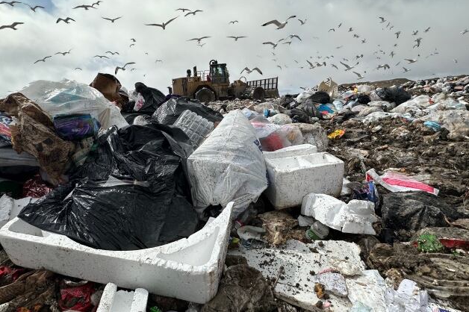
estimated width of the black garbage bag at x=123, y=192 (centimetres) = 54
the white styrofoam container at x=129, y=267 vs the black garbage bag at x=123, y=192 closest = white styrofoam container
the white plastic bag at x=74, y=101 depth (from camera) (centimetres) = 142
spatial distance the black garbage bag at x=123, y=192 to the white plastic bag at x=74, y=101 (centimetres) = 69
